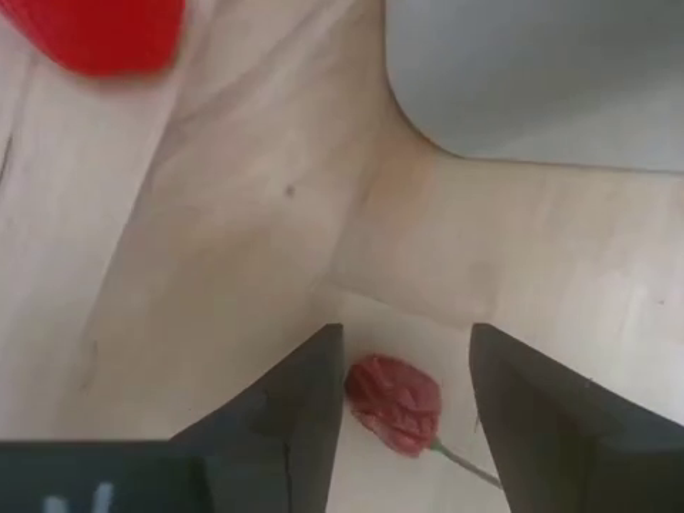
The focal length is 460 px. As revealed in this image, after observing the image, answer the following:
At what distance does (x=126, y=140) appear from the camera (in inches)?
4.18

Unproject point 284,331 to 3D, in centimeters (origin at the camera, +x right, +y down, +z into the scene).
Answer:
(-1.4, 1.8, 11.2)

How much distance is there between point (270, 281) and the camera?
0.367 feet

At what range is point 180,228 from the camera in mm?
108

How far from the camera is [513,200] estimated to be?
0.410ft

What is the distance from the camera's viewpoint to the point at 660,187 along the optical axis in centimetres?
13.5

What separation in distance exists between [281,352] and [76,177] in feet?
0.197

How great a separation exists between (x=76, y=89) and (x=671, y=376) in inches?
7.06

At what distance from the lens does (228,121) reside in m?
0.110

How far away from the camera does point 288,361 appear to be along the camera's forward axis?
84 millimetres

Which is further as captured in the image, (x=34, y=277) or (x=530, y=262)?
(x=530, y=262)

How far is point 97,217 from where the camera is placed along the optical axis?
105mm

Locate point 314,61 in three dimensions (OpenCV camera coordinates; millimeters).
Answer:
(-7, -48, 115)

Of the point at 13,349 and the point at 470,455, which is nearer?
the point at 13,349

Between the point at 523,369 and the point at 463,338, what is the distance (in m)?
0.044

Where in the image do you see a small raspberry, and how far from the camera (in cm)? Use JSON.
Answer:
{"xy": [395, 402], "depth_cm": 11.2}
